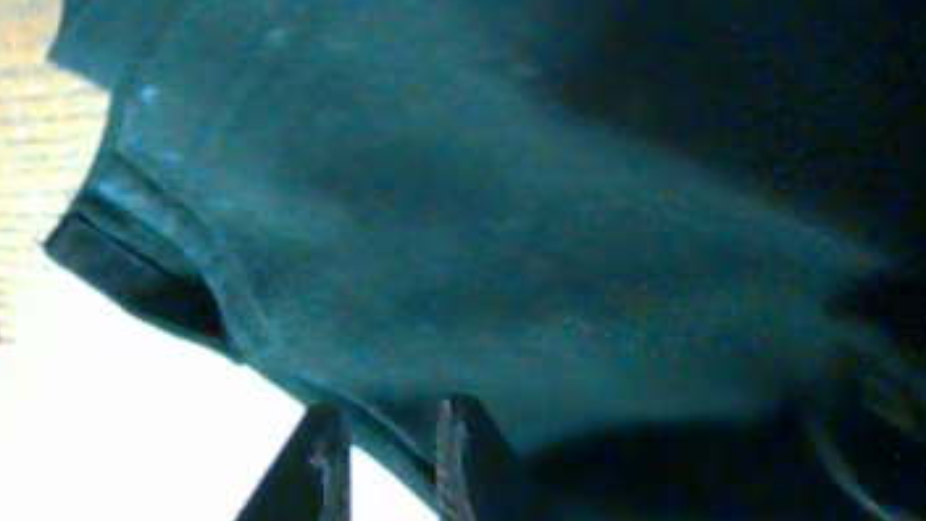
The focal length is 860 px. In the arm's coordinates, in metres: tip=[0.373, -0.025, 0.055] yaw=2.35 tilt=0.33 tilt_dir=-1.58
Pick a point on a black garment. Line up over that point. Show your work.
Black garment: pixel (609, 24)
Going straight down, the gripper lands at: (470, 280)
Gap right in the image ≈ 0.022 m
Gap up in the image ≈ 0.047 m
Image right, in the arm's axes = (cos(yaw), sin(yaw)) = (cos(2.35), sin(2.35)) = (-0.703, 0.711)
Image up, in the arm's axes = (-sin(yaw), cos(yaw)) = (-0.711, -0.703)
Move = gap right × image right + gap up × image up = 0.022 × (-0.703, 0.711) + 0.047 × (-0.711, -0.703) = (-0.049, -0.017) m
Target = tip + move = (0.373, -0.025) + (-0.049, -0.017) = (0.324, -0.042) m
Distance to move = √((-0.049)² + (-0.017)²) = 0.052 m
Lined up already (within 0.02 m)? 0.052 ≥ 0.02, so no
